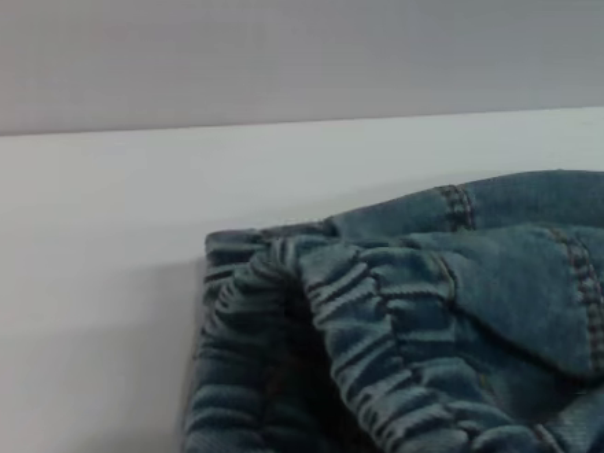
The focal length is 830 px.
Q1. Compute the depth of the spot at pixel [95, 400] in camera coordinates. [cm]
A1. 25.5 cm from the camera.

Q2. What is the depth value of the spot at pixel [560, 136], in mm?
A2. Its depth is about 368 mm.

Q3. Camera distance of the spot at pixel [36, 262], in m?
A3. Its depth is about 0.282 m.

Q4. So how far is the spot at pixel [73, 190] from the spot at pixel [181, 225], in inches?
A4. They're about 1.7 in apart.

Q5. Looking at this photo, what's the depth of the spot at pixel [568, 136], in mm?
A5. Maybe 368 mm.

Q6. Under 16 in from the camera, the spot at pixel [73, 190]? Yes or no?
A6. Yes

